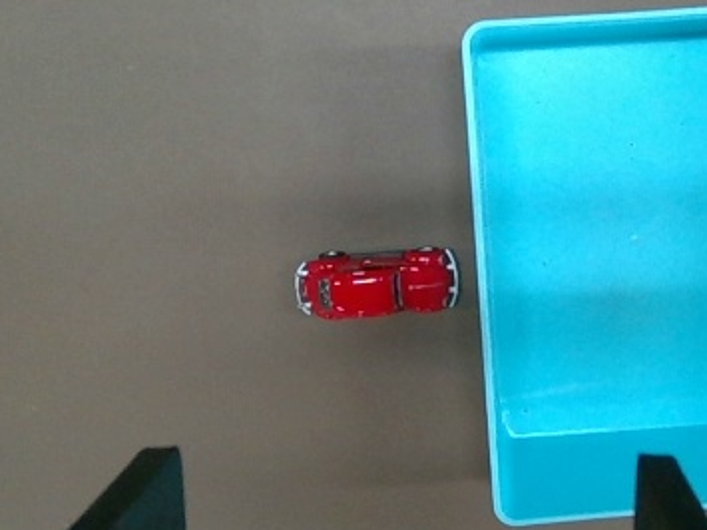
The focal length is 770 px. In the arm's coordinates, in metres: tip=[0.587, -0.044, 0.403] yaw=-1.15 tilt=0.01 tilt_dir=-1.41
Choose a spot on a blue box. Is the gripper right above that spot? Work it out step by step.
Blue box: pixel (672, 158)
Going straight down, the gripper lands at: (441, 209)
Error right in the image ~ 0.168 m
Error up in the image ~ 0.034 m
Image right, in the arm's axes = (cos(yaw), sin(yaw)) = (cos(-1.15), sin(-1.15)) = (0.408, -0.913)
Image up, in the arm's axes = (-sin(yaw), cos(yaw)) = (0.913, 0.408)
Move = error right * image right + error up * image up = 0.168 * (0.408, -0.913) + 0.034 * (0.913, 0.408) = (0.100, -0.140) m
Target = tip + move = (0.587, -0.044) + (0.100, -0.140) = (0.687, -0.184) m
Length of the move = sqrt(0.100**2 + (-0.140)**2) = 0.172 m
Lined up (within 0.02 m)? 0.172 >= 0.02, so no
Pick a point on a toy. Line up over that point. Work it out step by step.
Toy: pixel (407, 279)
Going straight down, the gripper lands at: (441, 209)
Error right in the image ~ -0.024 m
Error up in the image ~ -0.045 m
Image right, in the arm's axes = (cos(yaw), sin(yaw)) = (cos(-1.15), sin(-1.15)) = (0.408, -0.913)
Image up, in the arm's axes = (-sin(yaw), cos(yaw)) = (0.913, 0.408)
Move = error right * image right + error up * image up = -0.024 * (0.408, -0.913) + (-0.045) * (0.913, 0.408) = (-0.051, 0.004) m
Target = tip + move = (0.587, -0.044) + (-0.051, 0.004) = (0.536, -0.040) m
Length of the move = sqrt((-0.051)**2 + 0.004**2) = 0.051 m
Lined up before moving (within 0.02 m)? 0.051 >= 0.02, so no
